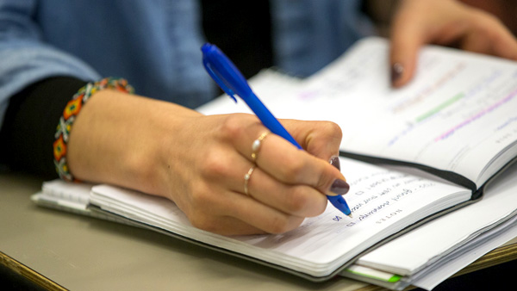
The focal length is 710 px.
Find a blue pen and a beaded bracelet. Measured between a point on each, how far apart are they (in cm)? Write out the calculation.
Blue pen: at (254, 103), depth ≈ 39.0 cm
Beaded bracelet: at (71, 117), depth ≈ 50.1 cm
Gap in the image plane ≈ 12.9 cm
Depth gap = 50.1 - 39.0 = 11.1 cm
Straight-line distance = sqrt(gap in the image plane^2 + depth gap^2) = sqrt(12.9^2 + 11.1^2) = 17.0 cm
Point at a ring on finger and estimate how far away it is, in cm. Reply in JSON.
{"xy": [258, 145], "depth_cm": 38.1}
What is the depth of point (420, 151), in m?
0.483
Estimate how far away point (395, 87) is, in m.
0.608
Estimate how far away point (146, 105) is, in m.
0.477
